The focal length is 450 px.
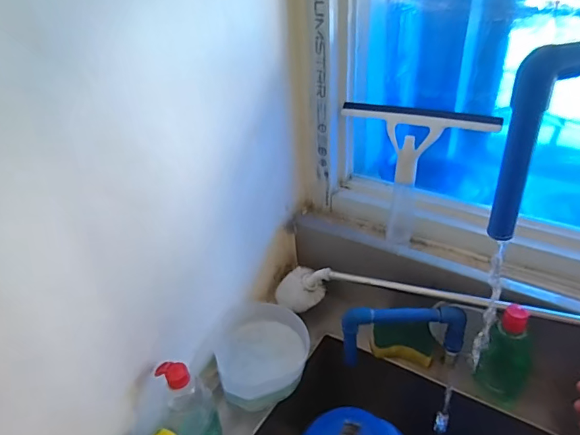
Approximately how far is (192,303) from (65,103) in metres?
0.315

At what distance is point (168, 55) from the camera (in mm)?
487

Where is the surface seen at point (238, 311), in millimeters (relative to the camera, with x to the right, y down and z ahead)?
(-80, 148, 705)

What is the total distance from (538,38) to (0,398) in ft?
2.760

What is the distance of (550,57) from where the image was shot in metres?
0.277

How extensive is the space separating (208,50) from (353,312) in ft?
1.315

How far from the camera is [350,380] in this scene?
0.881 meters

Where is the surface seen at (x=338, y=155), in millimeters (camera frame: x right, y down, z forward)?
(86, -110, 787)

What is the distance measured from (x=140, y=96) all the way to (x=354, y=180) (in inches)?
18.38

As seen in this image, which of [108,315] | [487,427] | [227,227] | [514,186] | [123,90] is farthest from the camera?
[487,427]

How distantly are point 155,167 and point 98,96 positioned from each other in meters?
0.106

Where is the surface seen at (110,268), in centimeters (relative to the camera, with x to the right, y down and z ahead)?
(-19.0, 5.4, 48.1)

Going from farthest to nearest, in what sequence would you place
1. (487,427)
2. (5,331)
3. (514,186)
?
(487,427) → (5,331) → (514,186)

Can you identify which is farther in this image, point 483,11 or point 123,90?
point 483,11

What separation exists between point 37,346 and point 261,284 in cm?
40.1

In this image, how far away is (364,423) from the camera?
1.883ft

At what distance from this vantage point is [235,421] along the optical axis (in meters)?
0.652

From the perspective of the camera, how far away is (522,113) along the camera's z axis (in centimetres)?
30.3

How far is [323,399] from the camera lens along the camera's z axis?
2.853ft

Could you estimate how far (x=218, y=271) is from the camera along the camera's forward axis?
2.145 feet

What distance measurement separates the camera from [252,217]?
2.303 feet

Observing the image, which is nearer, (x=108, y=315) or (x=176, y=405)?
(x=108, y=315)

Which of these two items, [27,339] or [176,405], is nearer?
[27,339]
